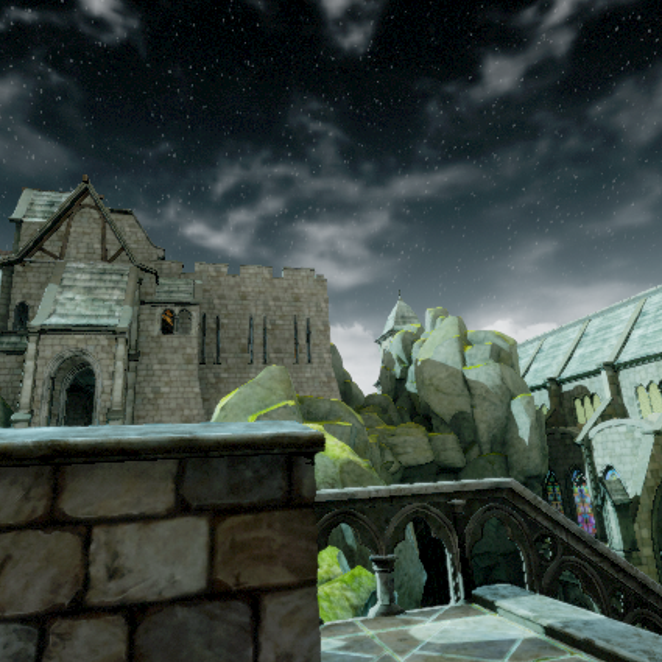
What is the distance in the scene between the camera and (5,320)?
95.6ft

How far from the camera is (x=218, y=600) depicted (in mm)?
2030

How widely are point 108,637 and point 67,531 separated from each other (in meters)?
0.42

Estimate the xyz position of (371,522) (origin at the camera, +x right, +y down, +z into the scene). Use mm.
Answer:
(435, 2061, 5406)

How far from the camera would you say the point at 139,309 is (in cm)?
3108

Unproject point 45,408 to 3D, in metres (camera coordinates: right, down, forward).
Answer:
(-14.36, 3.91, 25.35)

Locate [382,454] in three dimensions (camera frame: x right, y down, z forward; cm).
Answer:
(341, 817, 3327)

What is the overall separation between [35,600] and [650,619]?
22.4 ft

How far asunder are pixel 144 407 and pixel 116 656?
29.7m

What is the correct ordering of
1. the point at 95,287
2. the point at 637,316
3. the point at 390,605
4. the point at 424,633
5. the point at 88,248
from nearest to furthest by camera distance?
the point at 424,633, the point at 390,605, the point at 95,287, the point at 88,248, the point at 637,316

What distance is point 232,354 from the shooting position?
34.7 m

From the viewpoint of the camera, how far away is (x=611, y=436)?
104 feet

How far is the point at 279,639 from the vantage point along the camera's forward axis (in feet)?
6.70

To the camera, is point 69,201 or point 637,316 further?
point 637,316

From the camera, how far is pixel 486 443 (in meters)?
35.1

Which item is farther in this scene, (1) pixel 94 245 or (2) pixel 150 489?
(1) pixel 94 245

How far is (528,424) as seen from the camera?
111 ft

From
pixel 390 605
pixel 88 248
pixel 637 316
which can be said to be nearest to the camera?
pixel 390 605

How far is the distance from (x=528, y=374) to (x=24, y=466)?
49.5 meters

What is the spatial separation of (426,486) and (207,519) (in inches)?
154

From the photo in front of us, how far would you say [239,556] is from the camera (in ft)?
6.85

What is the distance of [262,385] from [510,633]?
20431mm

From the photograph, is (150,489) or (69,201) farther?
(69,201)
